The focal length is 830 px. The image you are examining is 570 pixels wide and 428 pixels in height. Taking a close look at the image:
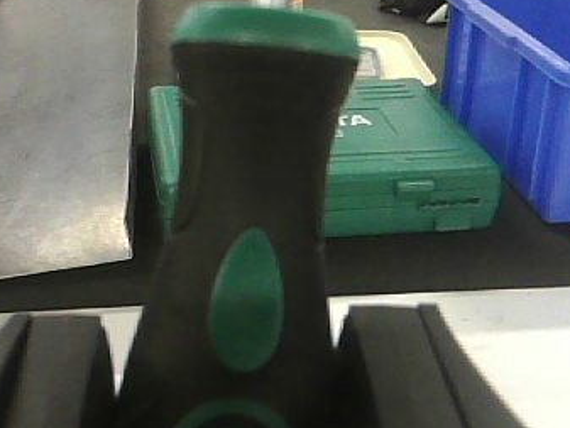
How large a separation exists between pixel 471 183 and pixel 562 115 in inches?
4.18

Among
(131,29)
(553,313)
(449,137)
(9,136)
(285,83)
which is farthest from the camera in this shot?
(131,29)

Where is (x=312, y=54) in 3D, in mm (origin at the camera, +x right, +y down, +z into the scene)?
(3, -19, 98)

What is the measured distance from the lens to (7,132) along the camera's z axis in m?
0.97

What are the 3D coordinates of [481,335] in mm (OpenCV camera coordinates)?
(176, 109, 782)

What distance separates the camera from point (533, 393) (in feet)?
2.36

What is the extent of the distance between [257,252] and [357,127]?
0.81 meters

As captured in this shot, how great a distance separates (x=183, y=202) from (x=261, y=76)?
1.9cm

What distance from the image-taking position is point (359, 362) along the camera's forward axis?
103 millimetres

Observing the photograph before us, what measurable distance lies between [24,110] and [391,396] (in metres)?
1.00

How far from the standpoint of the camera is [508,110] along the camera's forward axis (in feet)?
3.06

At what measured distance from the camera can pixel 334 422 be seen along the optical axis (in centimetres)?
10.8

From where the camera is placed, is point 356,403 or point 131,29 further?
point 131,29

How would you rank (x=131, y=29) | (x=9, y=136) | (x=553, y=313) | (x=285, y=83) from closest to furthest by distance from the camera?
(x=285, y=83)
(x=553, y=313)
(x=9, y=136)
(x=131, y=29)

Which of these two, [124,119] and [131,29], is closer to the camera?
[124,119]

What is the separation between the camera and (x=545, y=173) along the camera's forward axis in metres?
0.86

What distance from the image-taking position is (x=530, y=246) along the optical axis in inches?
34.15

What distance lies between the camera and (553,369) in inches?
29.40

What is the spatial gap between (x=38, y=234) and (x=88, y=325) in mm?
679

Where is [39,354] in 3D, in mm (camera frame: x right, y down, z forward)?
(-30, 17, 102)

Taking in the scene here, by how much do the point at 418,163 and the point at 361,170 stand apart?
0.196 feet

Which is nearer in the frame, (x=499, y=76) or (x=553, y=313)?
(x=553, y=313)

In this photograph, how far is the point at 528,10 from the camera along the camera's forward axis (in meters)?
1.10
